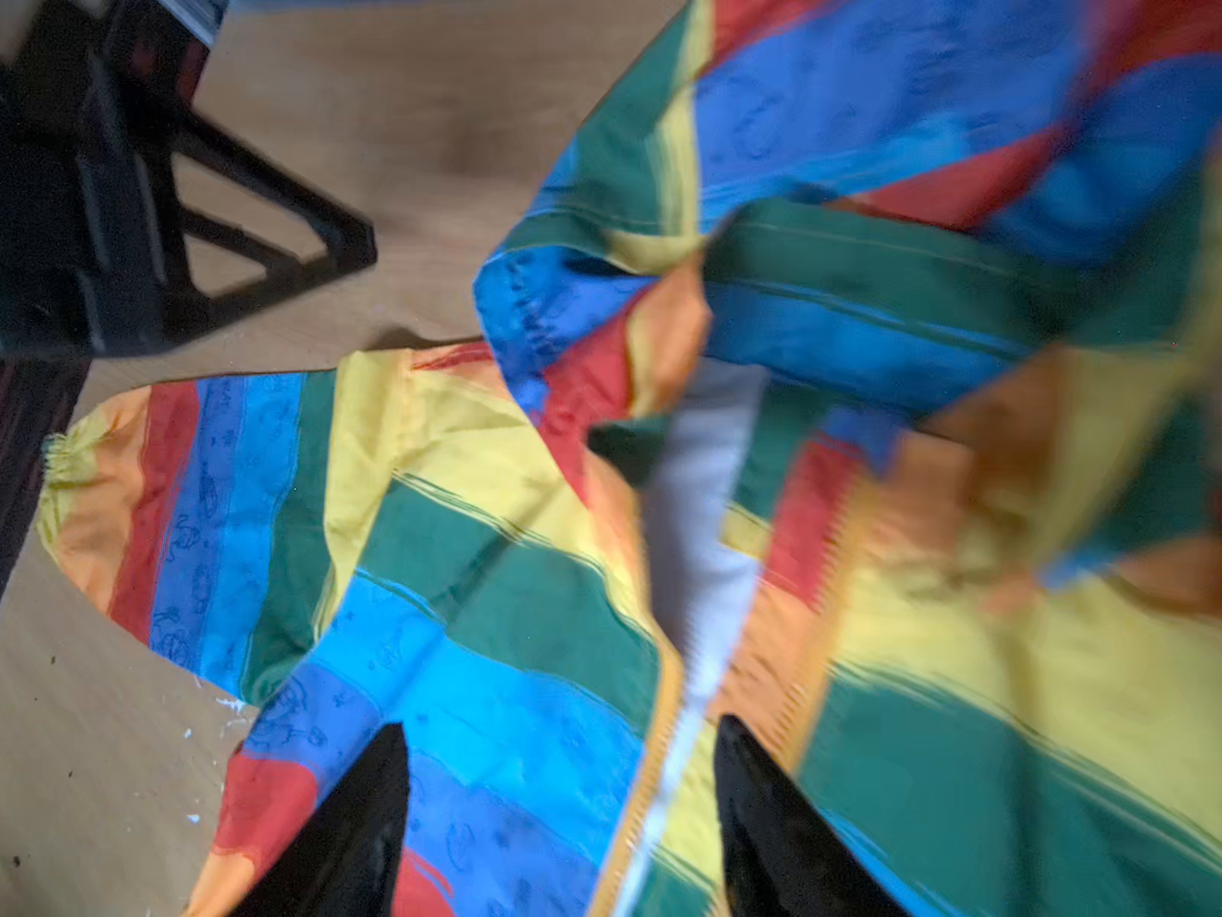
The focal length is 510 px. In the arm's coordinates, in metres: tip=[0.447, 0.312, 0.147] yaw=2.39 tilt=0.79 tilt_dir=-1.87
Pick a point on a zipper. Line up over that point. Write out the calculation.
Zipper: pixel (654, 760)
Spot straight below the gripper: (666, 662)
Offset right in the image ≈ -0.008 m
Offset up in the image ≈ -0.037 m
Image right, in the arm's axes = (cos(yaw), sin(yaw)) = (cos(2.39), sin(2.39)) = (-0.731, 0.683)
Image up, in the arm's axes = (-sin(yaw), cos(yaw)) = (-0.683, -0.731)
Move = offset right · image right + offset up · image up = -0.008 · (-0.731, 0.683) + (-0.037) · (-0.683, -0.731) = (0.031, 0.022) m
Goal = tip + move = (0.447, 0.312) + (0.031, 0.022) = (0.478, 0.334) m
Length of the move = √(0.031² + 0.022²) = 0.038 m
Lined up already (within 0.02 m)? 0.038 ≥ 0.02, so no
